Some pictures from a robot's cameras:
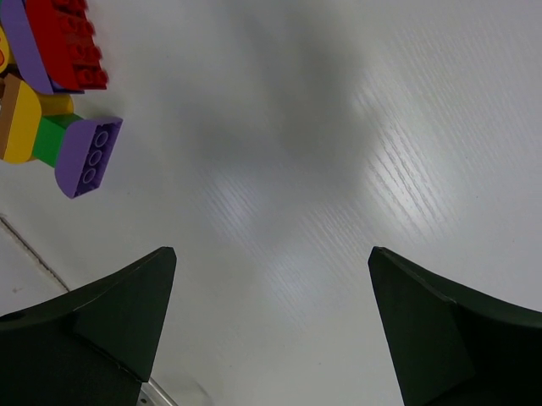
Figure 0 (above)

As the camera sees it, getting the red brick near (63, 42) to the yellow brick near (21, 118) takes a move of 42 millimeters left, 43 millimeters down and 20 millimeters forward.
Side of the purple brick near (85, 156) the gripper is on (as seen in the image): right
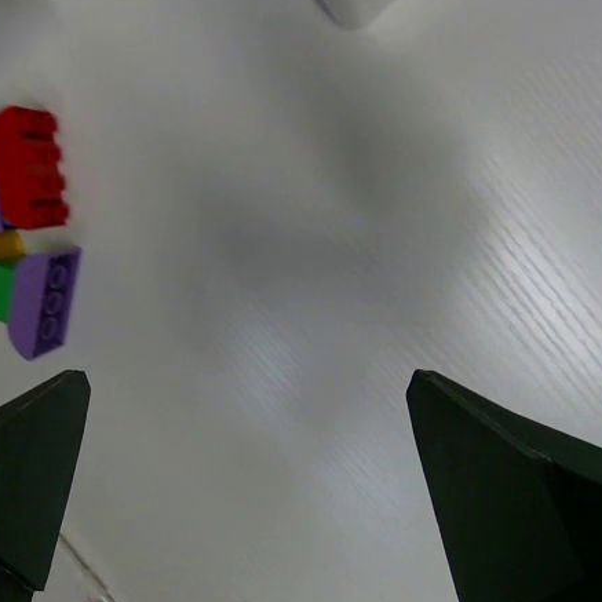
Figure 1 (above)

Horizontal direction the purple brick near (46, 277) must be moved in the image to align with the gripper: right.
